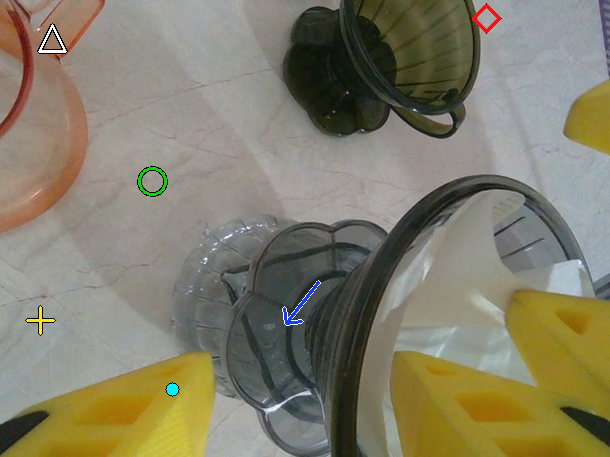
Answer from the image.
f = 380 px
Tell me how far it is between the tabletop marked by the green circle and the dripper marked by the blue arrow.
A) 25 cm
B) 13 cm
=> B
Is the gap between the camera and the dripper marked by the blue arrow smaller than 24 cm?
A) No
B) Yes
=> B
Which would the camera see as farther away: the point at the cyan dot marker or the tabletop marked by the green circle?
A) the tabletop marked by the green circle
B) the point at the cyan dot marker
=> A
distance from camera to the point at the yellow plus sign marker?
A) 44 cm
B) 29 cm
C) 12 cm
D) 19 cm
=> D
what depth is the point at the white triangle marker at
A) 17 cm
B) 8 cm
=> A
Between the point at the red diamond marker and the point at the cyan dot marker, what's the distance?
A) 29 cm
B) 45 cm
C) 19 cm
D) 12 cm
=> B
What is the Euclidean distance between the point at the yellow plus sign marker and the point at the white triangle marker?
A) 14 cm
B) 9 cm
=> A
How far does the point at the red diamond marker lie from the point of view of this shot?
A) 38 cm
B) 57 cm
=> A
